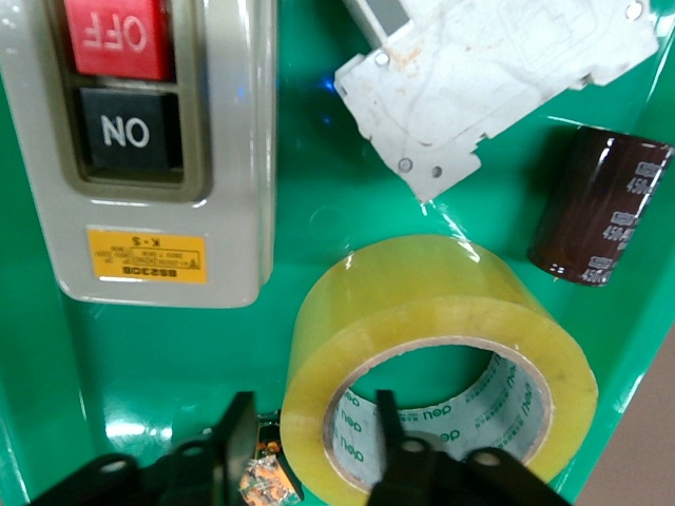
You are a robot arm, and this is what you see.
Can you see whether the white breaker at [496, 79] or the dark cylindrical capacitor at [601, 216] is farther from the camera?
The dark cylindrical capacitor.

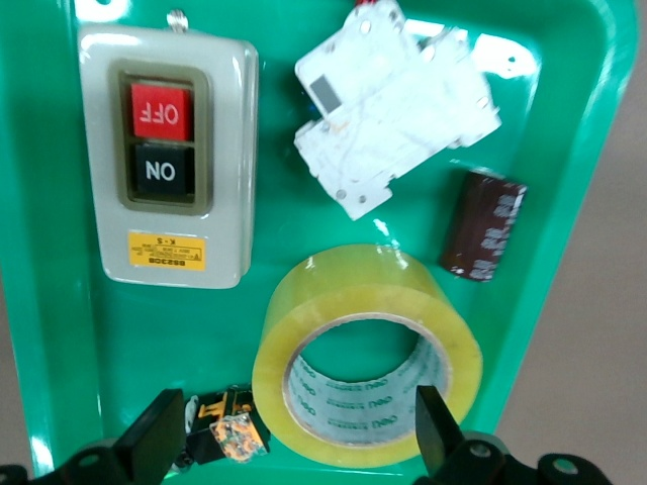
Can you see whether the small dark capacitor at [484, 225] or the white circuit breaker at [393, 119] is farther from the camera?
The small dark capacitor.

